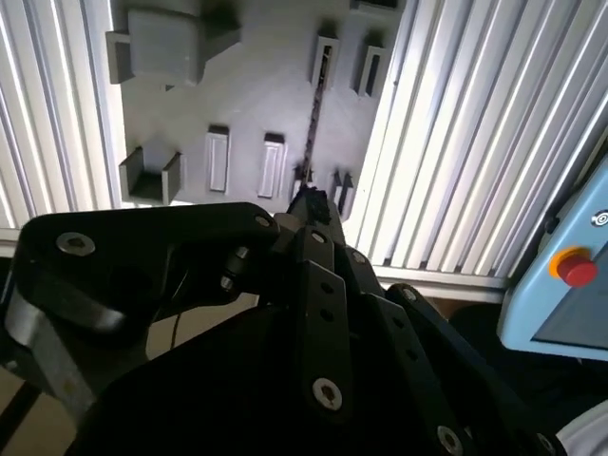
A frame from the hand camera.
Query: Tell me the distance from the camera to the ram. Answer in millimetres. Roughly is fine.
Result: about 309 millimeters
Query: Locate a red button and estimate the distance from the camera (millimetres).
Result: (577, 269), 332 millimeters
Query: Of the spot at (478, 205) and the spot at (251, 316), is the latter farther from the camera?
Result: no
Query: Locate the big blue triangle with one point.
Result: I don't see any big blue triangle in this image.
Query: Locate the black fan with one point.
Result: The camera can't see the black fan from here.
Query: distance from camera to the spot at (110, 234), in millimetres? Roughly is fine.
Result: about 77 millimeters
